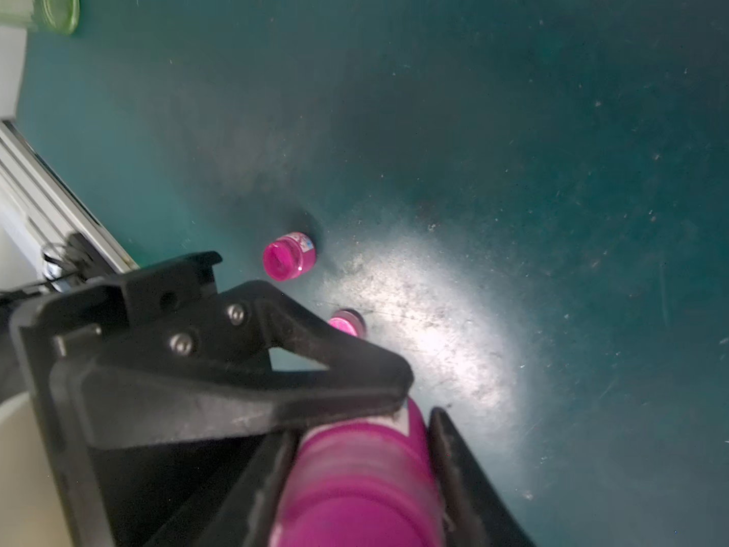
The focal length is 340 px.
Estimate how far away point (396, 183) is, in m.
0.26
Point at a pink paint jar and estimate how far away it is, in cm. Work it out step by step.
Position in the image: (290, 254)
Edges: (264, 269), (313, 244)
Span in pixels = √((313 - 264)² + (269 - 244)²) = 55 px
Actual span ≈ 4.5 cm
Distance from the camera = focal length · actual span / span in pixels = 340 · 4.5 / 55 = 27.8 cm
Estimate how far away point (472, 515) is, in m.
0.06
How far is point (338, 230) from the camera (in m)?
0.28
